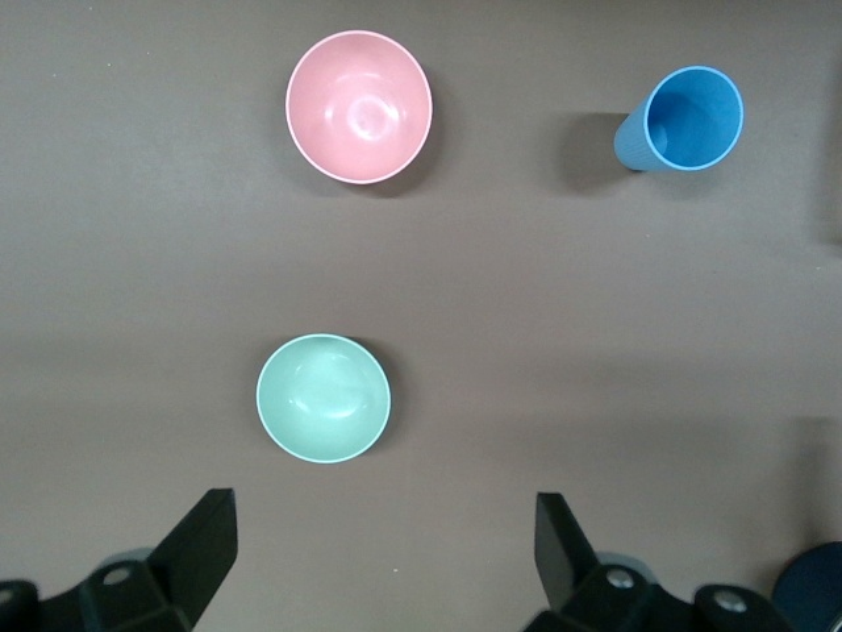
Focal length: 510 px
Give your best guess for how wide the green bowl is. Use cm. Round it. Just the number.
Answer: 14
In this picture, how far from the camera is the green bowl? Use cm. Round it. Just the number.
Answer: 56
